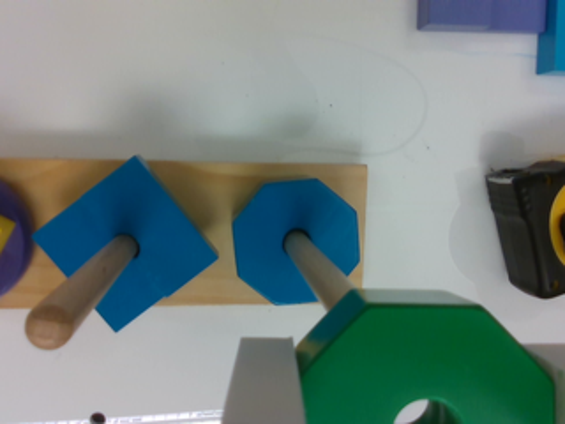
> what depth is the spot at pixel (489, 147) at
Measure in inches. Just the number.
13.9
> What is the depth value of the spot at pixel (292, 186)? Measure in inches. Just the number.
11.6
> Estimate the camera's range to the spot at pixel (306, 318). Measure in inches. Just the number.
13.9
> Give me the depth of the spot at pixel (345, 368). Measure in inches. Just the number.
4.2
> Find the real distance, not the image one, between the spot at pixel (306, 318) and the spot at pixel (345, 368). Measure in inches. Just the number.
9.8
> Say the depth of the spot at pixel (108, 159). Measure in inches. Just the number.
12.2
